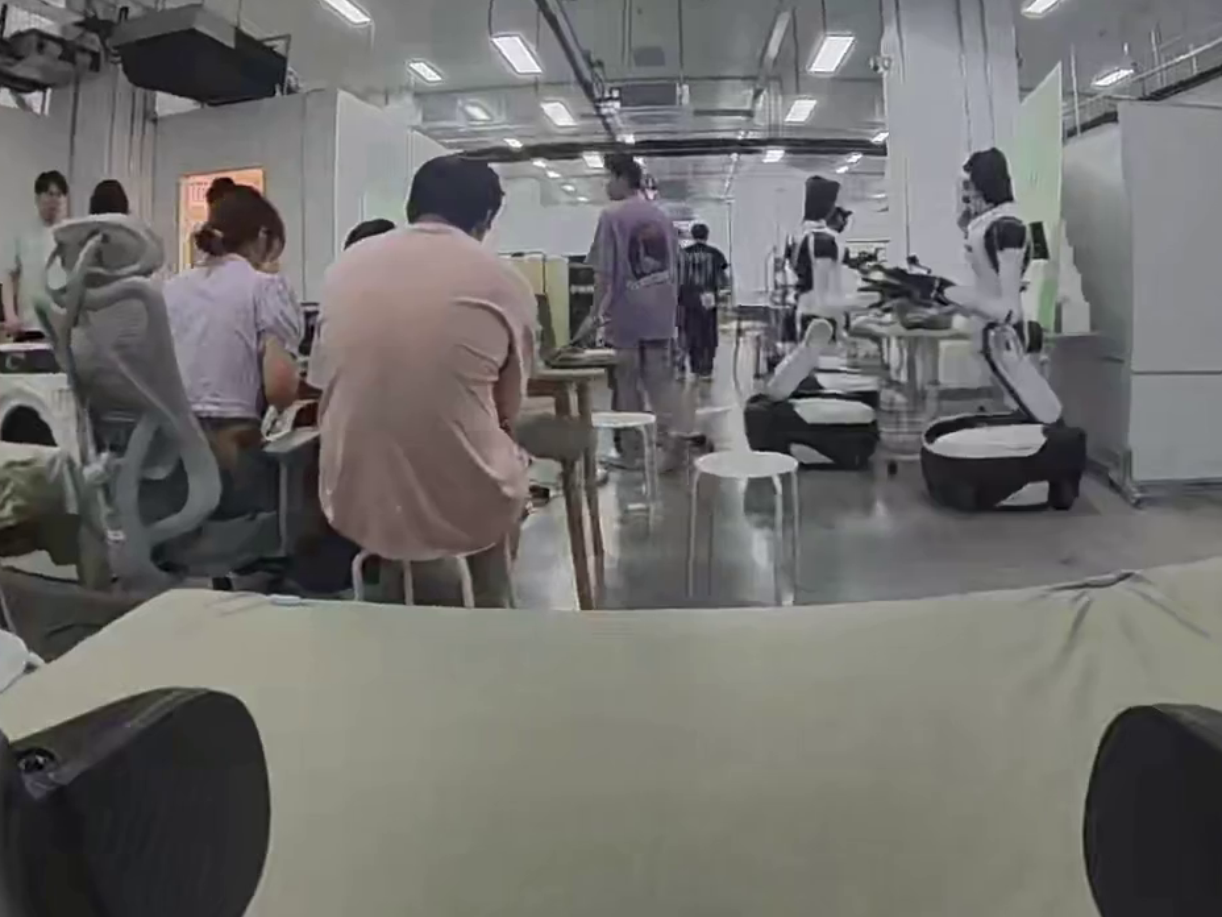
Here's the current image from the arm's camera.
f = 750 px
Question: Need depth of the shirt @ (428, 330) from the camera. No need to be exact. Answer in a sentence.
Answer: The distance from the camera to the shirt @ (428, 330) comes out to 1.4m.

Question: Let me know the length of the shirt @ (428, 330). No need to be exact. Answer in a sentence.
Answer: The longest side of the shirt @ (428, 330) is approximately 0.7m.

